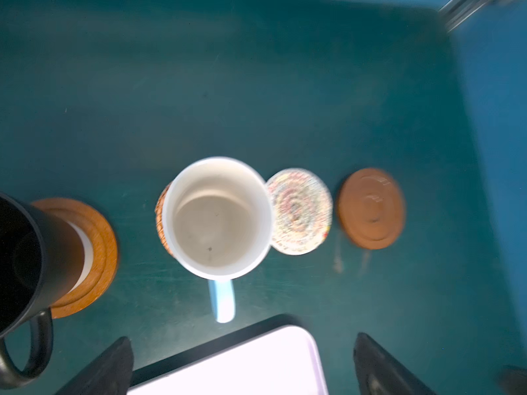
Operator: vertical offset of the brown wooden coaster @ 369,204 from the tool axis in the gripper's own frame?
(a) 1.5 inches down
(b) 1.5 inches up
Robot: a
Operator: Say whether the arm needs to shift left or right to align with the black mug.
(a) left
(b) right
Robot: a
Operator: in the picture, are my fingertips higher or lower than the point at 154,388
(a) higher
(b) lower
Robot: a
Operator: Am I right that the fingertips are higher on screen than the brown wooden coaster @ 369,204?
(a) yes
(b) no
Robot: b
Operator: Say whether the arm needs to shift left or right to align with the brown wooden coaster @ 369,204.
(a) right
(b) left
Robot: a
